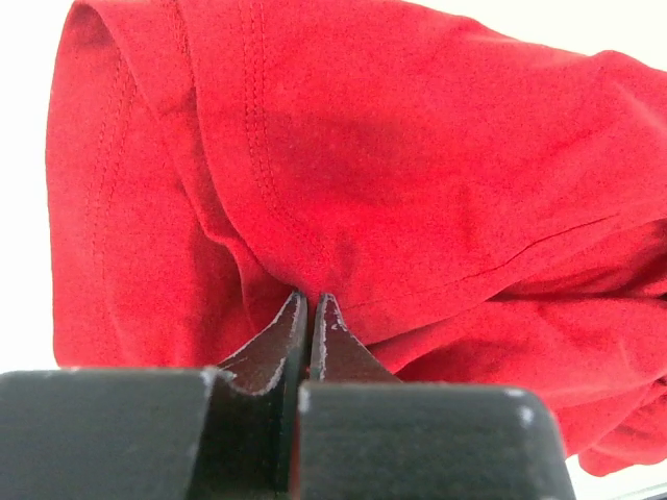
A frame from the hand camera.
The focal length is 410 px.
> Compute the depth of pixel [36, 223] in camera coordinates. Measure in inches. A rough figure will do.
6 inches.
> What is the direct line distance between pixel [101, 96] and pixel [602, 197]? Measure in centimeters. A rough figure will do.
21 centimeters.
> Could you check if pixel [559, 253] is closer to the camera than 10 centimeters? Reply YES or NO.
NO.
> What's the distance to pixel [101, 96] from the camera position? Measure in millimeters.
133 millimeters.
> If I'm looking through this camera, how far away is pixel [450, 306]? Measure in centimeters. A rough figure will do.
17 centimeters.
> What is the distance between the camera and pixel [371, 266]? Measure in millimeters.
159 millimeters.
